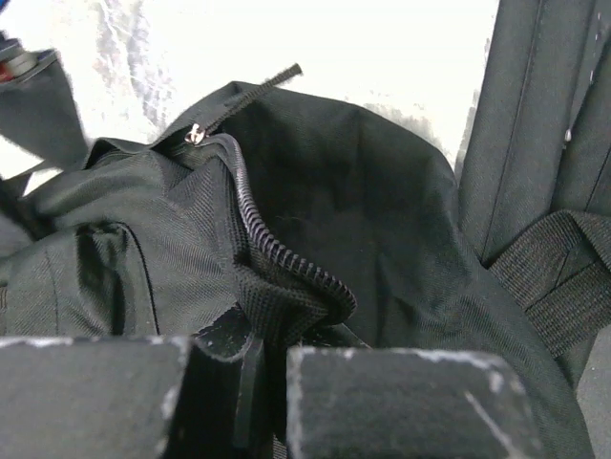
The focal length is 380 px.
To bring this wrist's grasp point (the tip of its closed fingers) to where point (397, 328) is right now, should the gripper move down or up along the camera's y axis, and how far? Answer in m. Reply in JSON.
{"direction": "down", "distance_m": 0.039}

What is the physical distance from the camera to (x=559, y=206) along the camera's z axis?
207 millimetres

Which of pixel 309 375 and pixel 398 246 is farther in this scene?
pixel 398 246

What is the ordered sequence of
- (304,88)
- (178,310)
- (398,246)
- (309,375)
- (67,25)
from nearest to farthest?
(309,375), (178,310), (398,246), (304,88), (67,25)

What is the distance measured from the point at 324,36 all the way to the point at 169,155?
152 mm

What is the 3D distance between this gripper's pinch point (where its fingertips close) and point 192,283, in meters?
0.07

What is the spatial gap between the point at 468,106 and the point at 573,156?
65 millimetres

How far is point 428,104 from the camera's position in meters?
0.24

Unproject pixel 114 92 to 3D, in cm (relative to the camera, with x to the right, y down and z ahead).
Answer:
(-18.0, -13.2, 35.0)

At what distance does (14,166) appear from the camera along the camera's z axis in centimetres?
40.3

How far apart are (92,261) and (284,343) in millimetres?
181

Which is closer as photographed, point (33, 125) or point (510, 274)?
point (510, 274)

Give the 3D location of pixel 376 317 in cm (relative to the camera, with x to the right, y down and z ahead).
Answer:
(4.4, 5.2, 22.4)

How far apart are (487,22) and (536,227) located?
5.11 inches

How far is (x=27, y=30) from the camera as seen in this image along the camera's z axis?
16.00 inches

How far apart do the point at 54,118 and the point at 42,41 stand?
235mm

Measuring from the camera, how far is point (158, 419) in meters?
0.03

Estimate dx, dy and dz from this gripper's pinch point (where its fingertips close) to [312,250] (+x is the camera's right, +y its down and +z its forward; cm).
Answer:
(1.1, -0.6, 8.9)

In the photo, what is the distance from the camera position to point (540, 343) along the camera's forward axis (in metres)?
0.20

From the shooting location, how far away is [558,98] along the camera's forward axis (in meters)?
0.21

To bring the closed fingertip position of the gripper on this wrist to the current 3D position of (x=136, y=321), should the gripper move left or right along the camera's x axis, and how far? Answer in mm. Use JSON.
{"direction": "left", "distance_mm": 90}

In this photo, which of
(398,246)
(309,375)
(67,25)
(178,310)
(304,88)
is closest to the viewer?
(309,375)

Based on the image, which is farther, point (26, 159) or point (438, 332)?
point (26, 159)

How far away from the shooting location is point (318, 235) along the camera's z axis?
242 mm

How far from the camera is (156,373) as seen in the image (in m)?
0.03

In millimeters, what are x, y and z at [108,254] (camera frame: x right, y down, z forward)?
(-115, 13, 218)

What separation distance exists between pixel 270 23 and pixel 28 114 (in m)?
0.18
